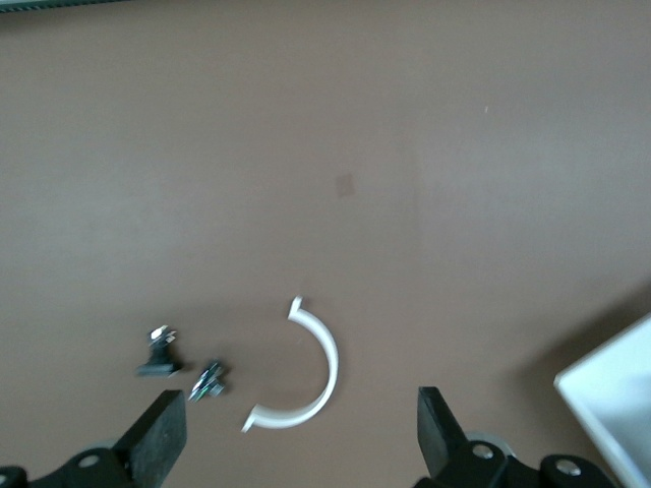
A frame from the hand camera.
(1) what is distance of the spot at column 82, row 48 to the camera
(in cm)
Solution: 55 centimetres.
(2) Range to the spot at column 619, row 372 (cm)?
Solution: 50 centimetres or so.
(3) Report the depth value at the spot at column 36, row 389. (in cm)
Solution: 57 centimetres, roughly.
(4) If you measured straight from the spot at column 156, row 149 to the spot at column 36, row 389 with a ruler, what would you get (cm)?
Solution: Around 39 centimetres, point to point.
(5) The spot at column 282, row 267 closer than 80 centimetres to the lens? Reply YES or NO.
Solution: YES
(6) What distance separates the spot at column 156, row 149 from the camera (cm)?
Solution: Approximately 55 centimetres.
